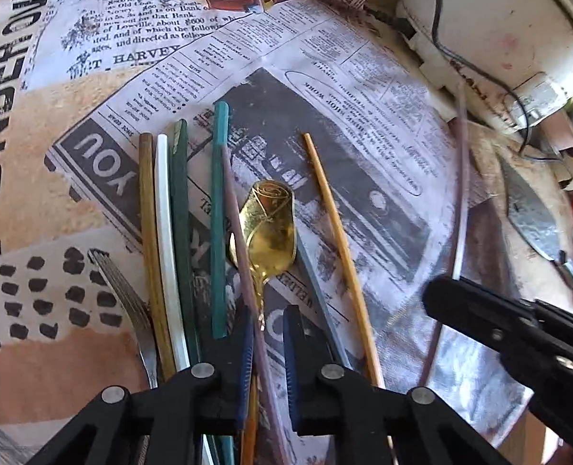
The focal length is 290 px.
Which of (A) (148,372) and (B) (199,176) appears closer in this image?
(A) (148,372)

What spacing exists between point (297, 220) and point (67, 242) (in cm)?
12.2

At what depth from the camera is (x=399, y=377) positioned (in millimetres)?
158

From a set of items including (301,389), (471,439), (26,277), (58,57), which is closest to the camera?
(471,439)

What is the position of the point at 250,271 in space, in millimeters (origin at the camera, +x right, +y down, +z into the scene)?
(-17, 18, 135)

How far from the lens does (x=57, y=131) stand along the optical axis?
0.12 metres

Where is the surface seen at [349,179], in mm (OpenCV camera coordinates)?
(41, -34, 184)

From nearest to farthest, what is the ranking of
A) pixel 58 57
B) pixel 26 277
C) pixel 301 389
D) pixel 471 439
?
1. pixel 471 439
2. pixel 301 389
3. pixel 26 277
4. pixel 58 57

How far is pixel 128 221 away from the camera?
128 mm

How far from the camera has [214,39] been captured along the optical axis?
183 mm

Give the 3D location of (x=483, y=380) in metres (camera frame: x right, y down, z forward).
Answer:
(0.169, 0.122, 0.183)

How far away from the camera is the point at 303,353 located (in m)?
0.09

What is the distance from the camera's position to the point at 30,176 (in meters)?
0.11

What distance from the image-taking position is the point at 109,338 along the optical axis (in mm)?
109

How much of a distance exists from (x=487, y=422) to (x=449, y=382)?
8.7 cm

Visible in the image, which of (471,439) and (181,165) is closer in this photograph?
(471,439)

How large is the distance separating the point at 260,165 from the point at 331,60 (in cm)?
13.6

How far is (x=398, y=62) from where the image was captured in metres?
0.27

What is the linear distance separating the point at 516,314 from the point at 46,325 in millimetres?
201

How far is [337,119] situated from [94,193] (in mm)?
162

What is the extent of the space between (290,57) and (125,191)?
0.536 feet

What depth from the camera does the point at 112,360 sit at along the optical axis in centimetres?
10.6

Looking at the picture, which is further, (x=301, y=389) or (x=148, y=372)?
(x=148, y=372)
